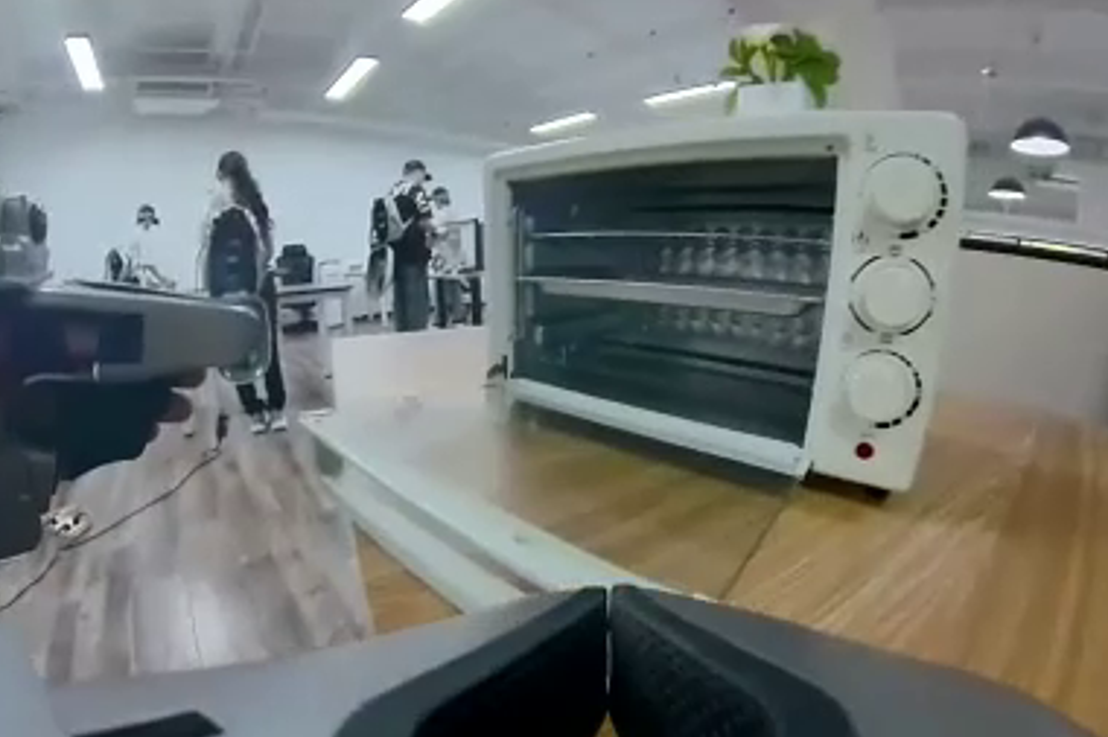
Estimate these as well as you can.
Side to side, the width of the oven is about 261 millimetres.
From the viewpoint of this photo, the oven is 335 millimetres away.
